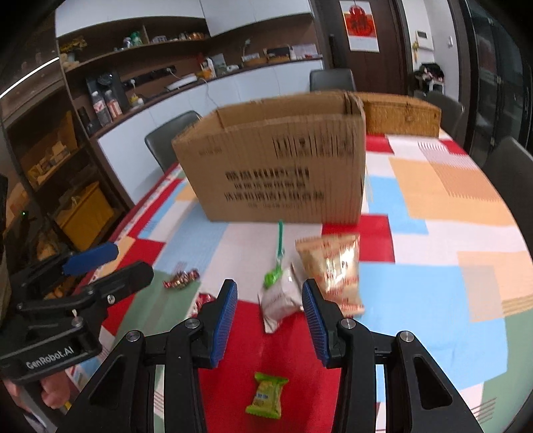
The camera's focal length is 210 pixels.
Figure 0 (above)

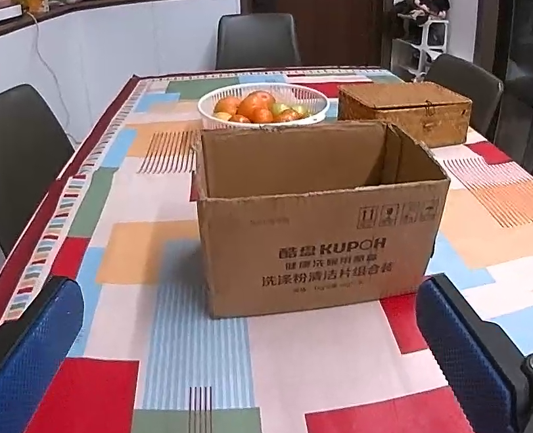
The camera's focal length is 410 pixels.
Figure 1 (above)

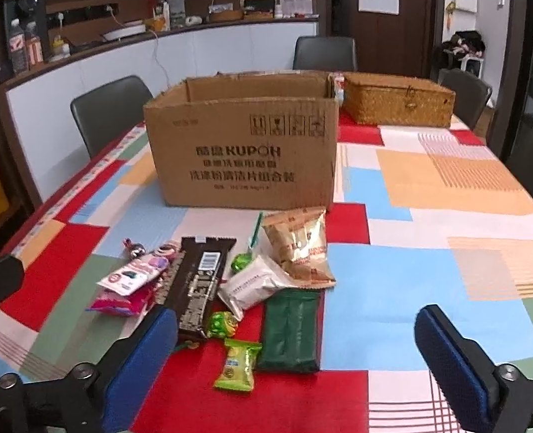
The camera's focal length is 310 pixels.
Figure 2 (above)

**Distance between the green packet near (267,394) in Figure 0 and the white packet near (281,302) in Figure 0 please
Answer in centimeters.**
9.0 cm

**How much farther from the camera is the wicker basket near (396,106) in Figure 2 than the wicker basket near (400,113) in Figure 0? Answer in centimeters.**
22.1 cm

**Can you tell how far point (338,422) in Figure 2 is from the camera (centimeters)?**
18.6 cm

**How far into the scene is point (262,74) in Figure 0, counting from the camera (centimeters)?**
158.0 cm

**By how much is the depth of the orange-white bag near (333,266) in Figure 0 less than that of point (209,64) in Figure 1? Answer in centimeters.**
185.4 cm

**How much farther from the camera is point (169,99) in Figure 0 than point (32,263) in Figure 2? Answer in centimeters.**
67.9 cm

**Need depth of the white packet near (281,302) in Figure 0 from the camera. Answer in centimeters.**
17.9 cm

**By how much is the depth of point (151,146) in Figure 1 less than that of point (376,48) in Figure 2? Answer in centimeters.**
138.5 cm

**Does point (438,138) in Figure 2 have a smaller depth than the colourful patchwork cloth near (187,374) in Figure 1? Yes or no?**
No

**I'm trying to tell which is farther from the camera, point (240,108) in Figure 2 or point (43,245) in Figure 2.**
Point (43,245) in Figure 2

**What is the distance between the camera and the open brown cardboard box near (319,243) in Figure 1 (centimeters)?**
36.5 cm

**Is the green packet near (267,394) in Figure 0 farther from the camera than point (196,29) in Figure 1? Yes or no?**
No

